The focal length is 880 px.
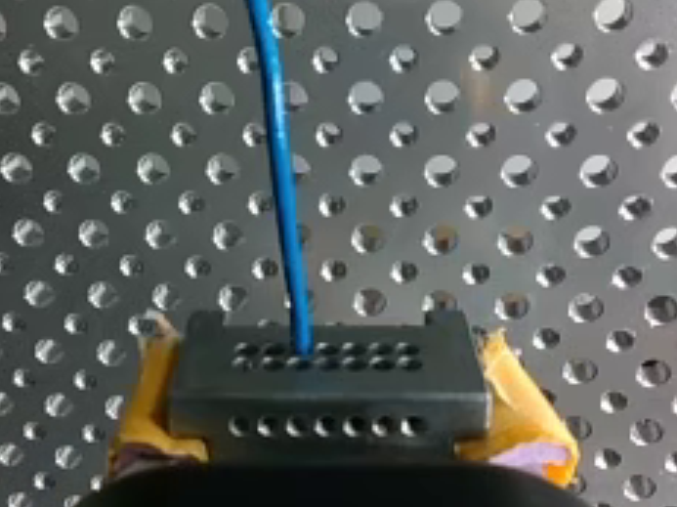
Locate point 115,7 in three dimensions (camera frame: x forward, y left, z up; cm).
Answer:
(22.8, 5.8, 6.4)

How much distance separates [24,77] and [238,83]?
0.195ft

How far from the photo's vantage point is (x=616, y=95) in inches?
8.84

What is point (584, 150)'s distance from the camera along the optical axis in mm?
230

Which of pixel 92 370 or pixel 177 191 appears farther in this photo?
pixel 92 370

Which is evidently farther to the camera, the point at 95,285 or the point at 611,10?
the point at 95,285

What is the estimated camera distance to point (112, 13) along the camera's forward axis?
229 mm

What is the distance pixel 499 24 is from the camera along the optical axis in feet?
0.72

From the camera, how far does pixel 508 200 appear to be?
238 mm

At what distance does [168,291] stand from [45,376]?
0.172 feet

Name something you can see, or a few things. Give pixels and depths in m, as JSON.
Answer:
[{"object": "black perforated block", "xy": [326, 388], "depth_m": 0.111}]

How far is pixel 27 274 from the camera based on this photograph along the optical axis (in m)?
0.26

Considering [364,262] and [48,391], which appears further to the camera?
[48,391]

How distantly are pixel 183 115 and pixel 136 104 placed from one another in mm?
14

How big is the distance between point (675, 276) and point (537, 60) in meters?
0.07

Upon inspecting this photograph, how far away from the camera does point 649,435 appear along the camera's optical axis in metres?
0.27

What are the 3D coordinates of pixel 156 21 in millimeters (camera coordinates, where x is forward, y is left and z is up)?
(228, 47, 60)

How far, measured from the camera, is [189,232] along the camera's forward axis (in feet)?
0.83
